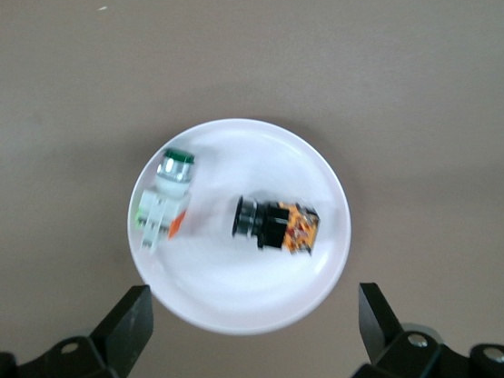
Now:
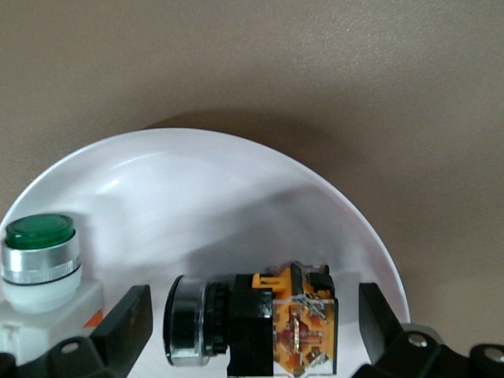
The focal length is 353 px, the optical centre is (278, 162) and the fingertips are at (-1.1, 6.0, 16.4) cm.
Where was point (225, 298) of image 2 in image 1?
[266, 210]
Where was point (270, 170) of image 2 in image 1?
[297, 151]
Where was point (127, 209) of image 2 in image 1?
[218, 157]
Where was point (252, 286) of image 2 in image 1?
[278, 207]
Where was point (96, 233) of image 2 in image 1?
[199, 166]
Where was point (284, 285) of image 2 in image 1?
[294, 209]
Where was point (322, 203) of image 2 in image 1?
[319, 173]
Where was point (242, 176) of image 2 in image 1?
[282, 152]
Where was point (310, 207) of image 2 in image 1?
[312, 174]
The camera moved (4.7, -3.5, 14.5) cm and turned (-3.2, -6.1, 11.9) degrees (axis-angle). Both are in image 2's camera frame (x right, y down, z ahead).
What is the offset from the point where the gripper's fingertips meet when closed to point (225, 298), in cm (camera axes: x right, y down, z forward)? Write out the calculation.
In image 1: (266, 210)
Lens distortion: small
Without the rotation = (266, 210) rotated by (3.2, 6.1, -11.9) degrees = (311, 188)
Disparity in y = 188 - 298 = -110 px
Pixels from centre = 188 - 162 = 26 px
Depth = (focal length · move down - pixels from centre · move ahead) / disparity = (353 · (-3.5) - 26 · 14.5) / (-110) = (-1235.5 - 377) / (-110) = -1612.5 / (-110) = 14.7 cm
Right of the camera = (x - centre x) · depth / focal length = (225 - 278) · 14.7 / 353 = -2.2 cm
Down from the camera = (y - centre y) · depth / focal length = (298 - 162) · 14.7 / 353 = 5.7 cm
From the fingertips = (right, down, depth) - fingertips = (-2.2, 5.7, 14.7) - (-1.1, 6.0, 16.4) = (-1.1, -0.3, -1.7) cm
Between the fingers? yes
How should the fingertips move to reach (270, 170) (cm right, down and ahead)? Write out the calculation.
In image 1: (297, 151)
Lens distortion: small
Without the rotation = (297, 151) rotated by (3.2, 6.1, -11.9) degrees = (330, 123)
Disparity in x = 330 - 270 = 60 px
Pixels from centre = 330 - 278 = 52 px
Depth = (focal length · move right - pixels from centre · move ahead) / disparity = (353 · 4.7 - 52 · 14.5) / 60 = (1659.1 - 754) / 60 = 905.1 / 60 = 15.1 cm
Right of the camera = (x - centre x) · depth / focal length = (270 - 278) · 15.1 / 353 = -0.3 cm
Down from the camera = (y - centre y) · depth / focal length = (170 - 162) · 15.1 / 353 = 0.3 cm
From the fingertips = (right, down, depth) - fingertips = (-0.3, 0.3, 15.1) - (-1.1, 6.0, 16.4) = (0.8, -5.7, -1.3) cm
Between the fingers? no
